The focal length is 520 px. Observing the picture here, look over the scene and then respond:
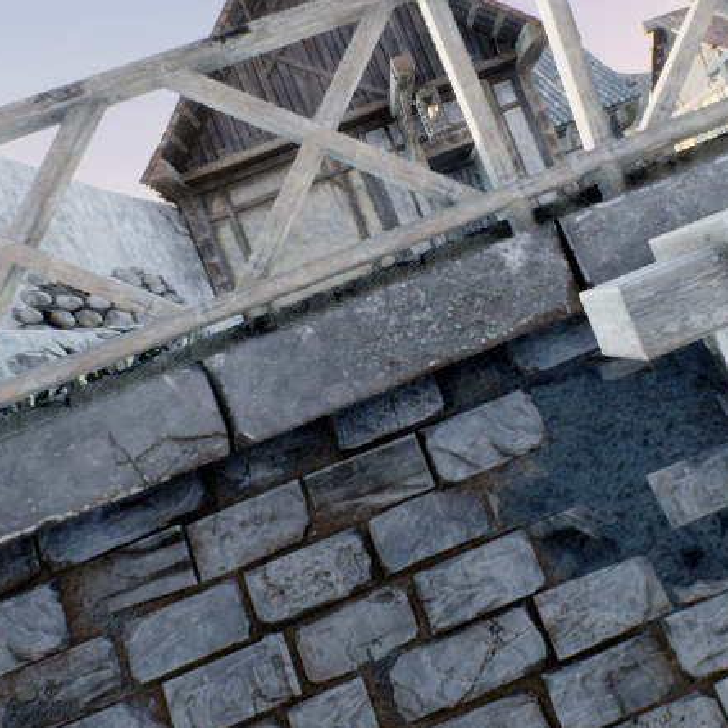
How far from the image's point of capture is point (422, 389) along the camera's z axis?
2169mm

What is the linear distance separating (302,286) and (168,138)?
6279mm

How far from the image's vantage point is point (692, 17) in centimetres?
192

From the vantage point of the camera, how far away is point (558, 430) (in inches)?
82.5

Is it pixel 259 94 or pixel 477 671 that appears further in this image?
pixel 259 94

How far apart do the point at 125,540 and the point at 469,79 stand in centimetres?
228

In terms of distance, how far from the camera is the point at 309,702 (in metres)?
2.10

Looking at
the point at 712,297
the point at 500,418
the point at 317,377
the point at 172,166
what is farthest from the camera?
the point at 172,166

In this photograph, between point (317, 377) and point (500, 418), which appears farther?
point (500, 418)

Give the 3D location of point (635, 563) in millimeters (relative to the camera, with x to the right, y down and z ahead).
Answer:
(1050, 755, 2018)

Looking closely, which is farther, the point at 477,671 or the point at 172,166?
the point at 172,166

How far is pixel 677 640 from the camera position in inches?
77.9

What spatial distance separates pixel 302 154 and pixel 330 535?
150 cm

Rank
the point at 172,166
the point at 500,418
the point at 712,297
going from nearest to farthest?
the point at 712,297 → the point at 500,418 → the point at 172,166

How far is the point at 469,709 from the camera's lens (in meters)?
2.04

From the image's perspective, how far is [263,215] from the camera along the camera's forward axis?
8041mm

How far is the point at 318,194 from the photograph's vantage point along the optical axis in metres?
7.99

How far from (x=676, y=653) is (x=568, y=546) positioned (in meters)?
0.53

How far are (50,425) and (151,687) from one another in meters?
1.05

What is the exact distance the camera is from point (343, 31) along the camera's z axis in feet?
24.8

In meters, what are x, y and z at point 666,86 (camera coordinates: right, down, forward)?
(1.24, -1.14, 1.94)

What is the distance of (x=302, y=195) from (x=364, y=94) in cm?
653

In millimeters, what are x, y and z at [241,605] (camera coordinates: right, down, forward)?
(-453, 909, 2161)
